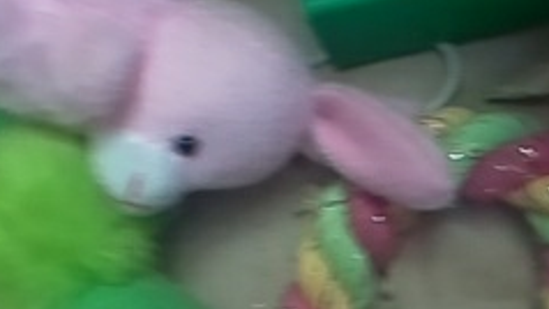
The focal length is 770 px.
Find the true width of the pink plush ear located at (361,137). I need it in centimetres. Digits only.
1.3
dist the pink plush bunny located at (74,28) to the pink plush ear located at (361,137), in centimetres? Digits only.
4.8
